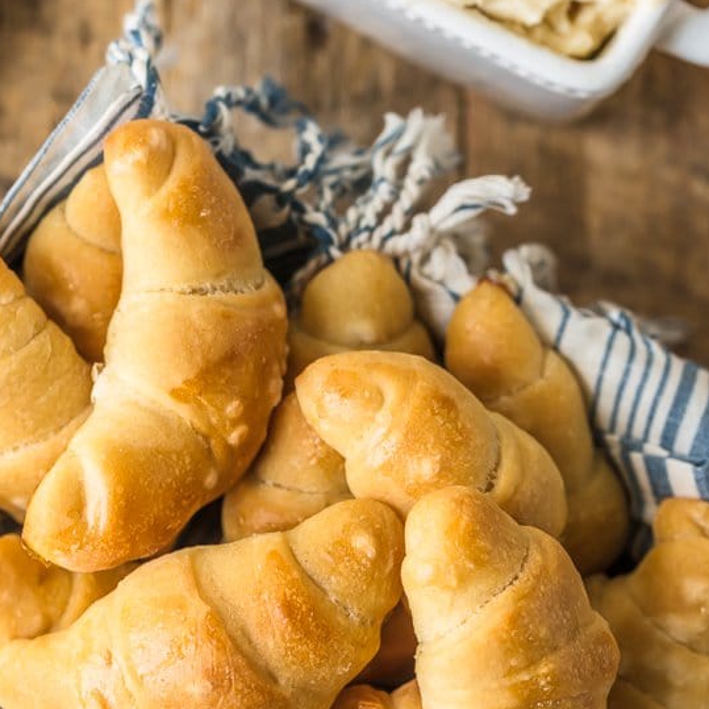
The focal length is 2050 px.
> I need the width of the golden brown crescent roll at 167,362.
4.4 centimetres
> Before I go further, how long is the golden brown crescent roll at 167,362?
10.5 centimetres
> Looking at this photo, what's the depth of the golden brown crescent roll at 167,362?
50.8 centimetres
